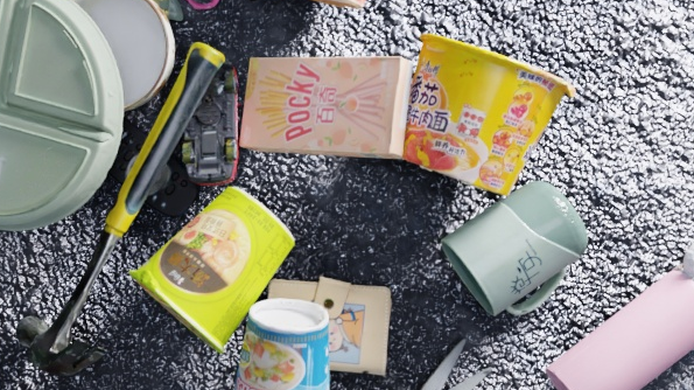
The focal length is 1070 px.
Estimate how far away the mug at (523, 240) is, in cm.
96.4
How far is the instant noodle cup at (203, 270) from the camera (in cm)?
96.4
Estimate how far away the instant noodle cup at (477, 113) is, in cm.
93.7
